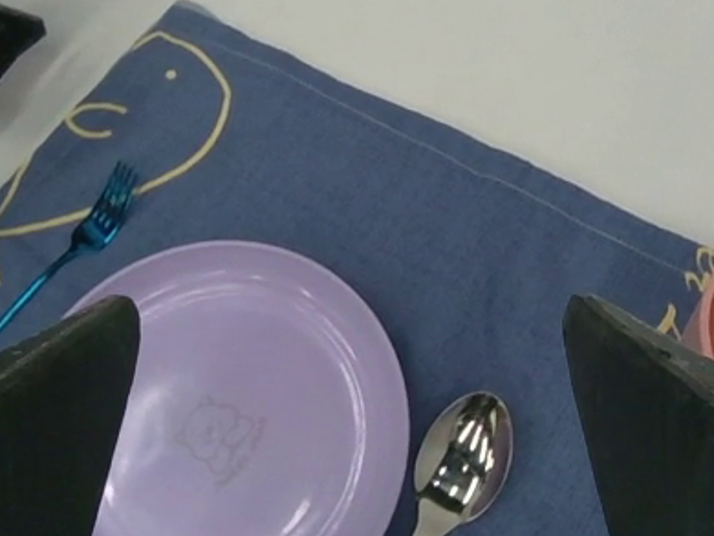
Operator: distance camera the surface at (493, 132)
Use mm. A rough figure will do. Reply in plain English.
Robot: I'd say 427 mm.
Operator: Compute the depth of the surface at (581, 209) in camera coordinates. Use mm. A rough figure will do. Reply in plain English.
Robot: The camera is 394 mm from the surface at (581, 209).
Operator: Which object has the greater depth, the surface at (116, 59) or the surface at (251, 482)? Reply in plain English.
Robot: Looks like the surface at (116, 59).
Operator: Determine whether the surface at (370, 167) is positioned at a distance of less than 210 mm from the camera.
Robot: Nope.
